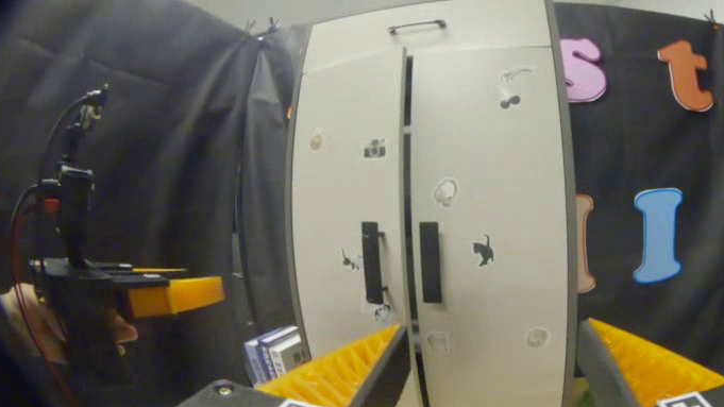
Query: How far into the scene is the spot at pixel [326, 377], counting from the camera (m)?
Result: 0.112 m
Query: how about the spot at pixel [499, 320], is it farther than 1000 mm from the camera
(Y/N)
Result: N
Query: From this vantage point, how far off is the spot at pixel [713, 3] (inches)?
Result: 26.4 in
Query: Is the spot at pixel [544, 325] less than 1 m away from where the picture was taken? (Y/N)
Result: Y
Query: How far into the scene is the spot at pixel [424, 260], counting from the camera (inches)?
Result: 19.8 in
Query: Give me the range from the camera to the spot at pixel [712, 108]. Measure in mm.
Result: 596 mm
